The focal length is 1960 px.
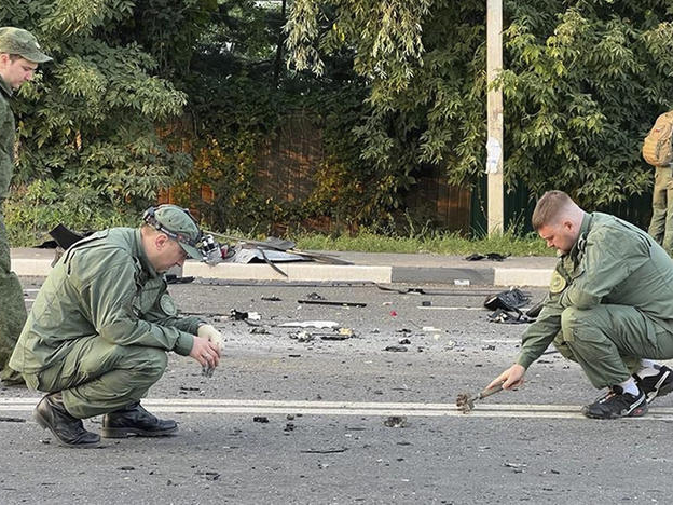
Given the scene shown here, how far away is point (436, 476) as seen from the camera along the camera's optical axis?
27.0ft

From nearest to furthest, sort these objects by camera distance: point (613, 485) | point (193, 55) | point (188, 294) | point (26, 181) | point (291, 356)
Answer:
1. point (613, 485)
2. point (291, 356)
3. point (188, 294)
4. point (26, 181)
5. point (193, 55)

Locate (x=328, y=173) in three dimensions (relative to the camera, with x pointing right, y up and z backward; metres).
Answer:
(-0.14, 1.37, -33.88)

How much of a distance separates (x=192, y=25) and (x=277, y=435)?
21.7m

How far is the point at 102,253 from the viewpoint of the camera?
8249mm

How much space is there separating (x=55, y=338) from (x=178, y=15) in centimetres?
2109

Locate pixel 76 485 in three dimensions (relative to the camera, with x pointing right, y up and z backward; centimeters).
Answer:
(-105, -93, -785)

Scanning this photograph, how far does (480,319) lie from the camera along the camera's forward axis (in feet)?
52.8

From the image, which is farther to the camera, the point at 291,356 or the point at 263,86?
the point at 263,86

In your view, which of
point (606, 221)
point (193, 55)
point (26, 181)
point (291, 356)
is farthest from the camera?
point (193, 55)

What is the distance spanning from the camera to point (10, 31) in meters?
10.6

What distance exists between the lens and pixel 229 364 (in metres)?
12.3

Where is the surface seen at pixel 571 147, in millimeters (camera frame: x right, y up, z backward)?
(3301, 1480, -27528)

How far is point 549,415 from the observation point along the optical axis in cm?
1010

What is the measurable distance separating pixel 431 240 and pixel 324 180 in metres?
8.39

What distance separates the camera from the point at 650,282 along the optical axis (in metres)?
9.70

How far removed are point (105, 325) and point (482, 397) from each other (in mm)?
2432

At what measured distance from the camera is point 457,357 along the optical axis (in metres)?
13.0

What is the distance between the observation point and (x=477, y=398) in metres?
10.1

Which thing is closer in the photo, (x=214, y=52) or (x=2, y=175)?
(x=2, y=175)

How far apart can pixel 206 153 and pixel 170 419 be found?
23913 millimetres

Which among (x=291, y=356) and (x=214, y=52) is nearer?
(x=291, y=356)

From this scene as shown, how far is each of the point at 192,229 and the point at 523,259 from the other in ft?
49.7
